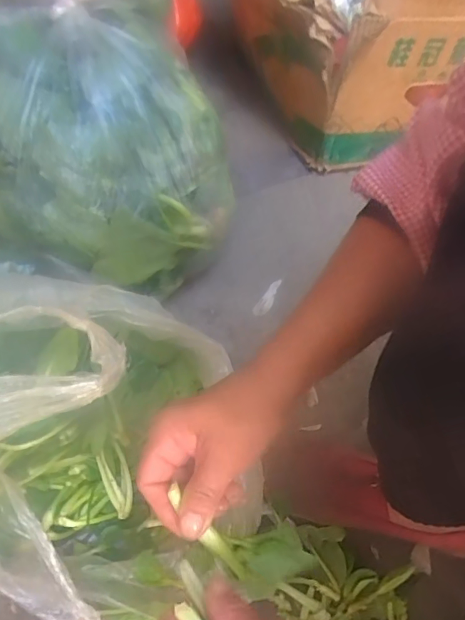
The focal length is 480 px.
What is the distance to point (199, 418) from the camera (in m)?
0.277

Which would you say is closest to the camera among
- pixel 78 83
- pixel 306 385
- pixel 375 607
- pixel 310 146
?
pixel 306 385

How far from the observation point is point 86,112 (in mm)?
420

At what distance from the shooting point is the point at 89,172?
1.403 feet

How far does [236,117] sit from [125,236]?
47.6 cm

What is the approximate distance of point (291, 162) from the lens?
2.624ft

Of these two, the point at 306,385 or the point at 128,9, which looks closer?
the point at 306,385

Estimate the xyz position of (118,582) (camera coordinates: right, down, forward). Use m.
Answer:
(-0.104, 0.248, 0.412)

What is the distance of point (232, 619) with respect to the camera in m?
0.222

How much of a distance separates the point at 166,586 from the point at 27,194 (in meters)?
0.385

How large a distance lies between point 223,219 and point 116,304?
0.181m

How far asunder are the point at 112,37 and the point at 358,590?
58.2 centimetres

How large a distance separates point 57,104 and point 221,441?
32.3cm

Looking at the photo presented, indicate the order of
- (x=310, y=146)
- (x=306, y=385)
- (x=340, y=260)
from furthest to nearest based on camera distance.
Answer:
(x=310, y=146)
(x=340, y=260)
(x=306, y=385)

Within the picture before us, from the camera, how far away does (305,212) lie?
32.18 inches

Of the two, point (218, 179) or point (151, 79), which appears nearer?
point (151, 79)

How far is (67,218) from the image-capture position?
0.454m

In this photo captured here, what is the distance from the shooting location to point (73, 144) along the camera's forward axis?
1.366ft

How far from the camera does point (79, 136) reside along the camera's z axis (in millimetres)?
418

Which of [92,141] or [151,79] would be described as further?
[151,79]

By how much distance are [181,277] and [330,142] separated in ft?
1.096

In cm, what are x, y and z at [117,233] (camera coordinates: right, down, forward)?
(-11.5, -7.4, 47.3)

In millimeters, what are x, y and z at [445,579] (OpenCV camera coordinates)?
(223, 285, 491)
